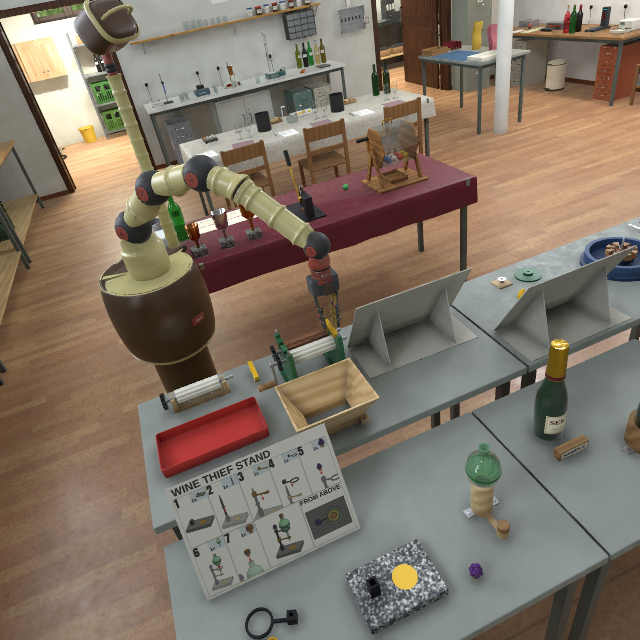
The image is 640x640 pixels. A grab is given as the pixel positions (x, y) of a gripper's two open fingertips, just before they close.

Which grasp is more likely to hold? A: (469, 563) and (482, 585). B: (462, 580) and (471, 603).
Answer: A

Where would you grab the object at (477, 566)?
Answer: [[465, 571], [487, 575]]

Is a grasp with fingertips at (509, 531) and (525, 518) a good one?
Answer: No

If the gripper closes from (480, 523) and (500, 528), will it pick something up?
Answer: No

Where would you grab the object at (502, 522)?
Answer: [[492, 529], [513, 534]]

